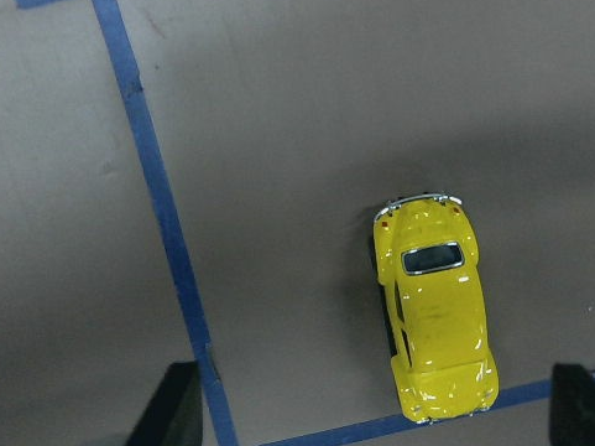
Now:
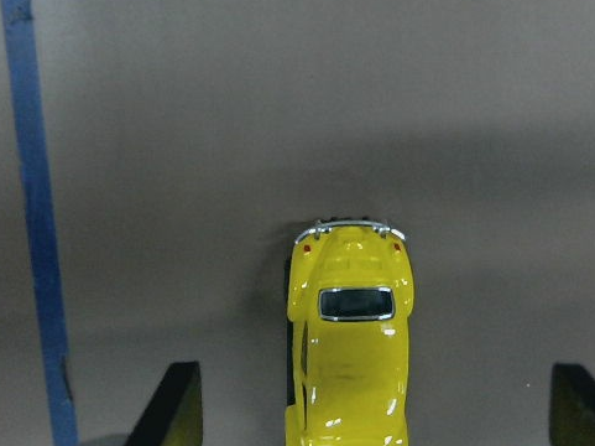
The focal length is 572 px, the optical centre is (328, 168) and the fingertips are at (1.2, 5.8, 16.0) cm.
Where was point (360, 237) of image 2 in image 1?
[425, 207]
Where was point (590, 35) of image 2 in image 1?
[583, 37]
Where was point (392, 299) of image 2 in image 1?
[460, 250]
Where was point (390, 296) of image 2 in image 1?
[458, 249]
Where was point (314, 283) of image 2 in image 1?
[396, 250]
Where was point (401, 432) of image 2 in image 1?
[489, 363]
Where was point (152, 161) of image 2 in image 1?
[251, 181]
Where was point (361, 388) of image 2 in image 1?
[449, 325]
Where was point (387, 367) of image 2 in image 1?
[467, 307]
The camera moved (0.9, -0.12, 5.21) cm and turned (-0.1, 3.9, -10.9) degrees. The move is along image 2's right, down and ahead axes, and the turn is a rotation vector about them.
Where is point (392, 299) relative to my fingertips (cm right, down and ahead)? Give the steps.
Match in image 1: (460, 250)
Lens distortion: small
With the camera's turn undone = (460, 250) rotated by (0.1, -3.9, 10.9) degrees = (402, 268)
Shift in y = 268 - 299 = -31 px
Pixels from centre = 268 - 168 = 100 px
Depth = (focal length · move down - pixels from centre · move ahead) / shift = (572 · (-0.12) - 100 · 5.21) / (-31) = (-68.64 - 521) / (-31) = -589.64 / (-31) = 19.0 cm
Right of the camera = (x - centre x) · depth / focal length = (392 - 328) · 19.0 / 572 = 2.1 cm
Down from the camera = (y - centre y) · depth / focal length = (299 - 168) · 19.0 / 572 = 4.4 cm
Offset = (right, down, depth) - fingertips = (2.1, 4.4, 19.0) - (1.2, 5.8, 16.0) = (0.9, -1.4, 3.0) cm
Between the fingers? no
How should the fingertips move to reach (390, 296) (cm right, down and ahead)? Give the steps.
Match in image 1: (458, 249)
Lens distortion: small
With the camera's turn undone = (458, 249) rotated by (0.1, -3.9, 10.9) degrees = (401, 266)
Shift in y = 266 - 296 = -30 px
Pixels from centre = 266 - 168 = 98 px
Depth = (focal length · move down - pixels from centre · move ahead) / shift = (572 · (-0.12) - 98 · 5.21) / (-30) = (-68.64 - 510.58) / (-30) = -579.22 / (-30) = 19.3 cm
Right of the camera = (x - centre x) · depth / focal length = (390 - 328) · 19.3 / 572 = 2.1 cm
Down from the camera = (y - centre y) · depth / focal length = (296 - 168) · 19.3 / 572 = 4.3 cm
Offset = (right, down, depth) - fingertips = (2.1, 4.3, 19.3) - (1.2, 5.8, 16.0) = (0.9, -1.5, 3.3) cm
Between the fingers? no
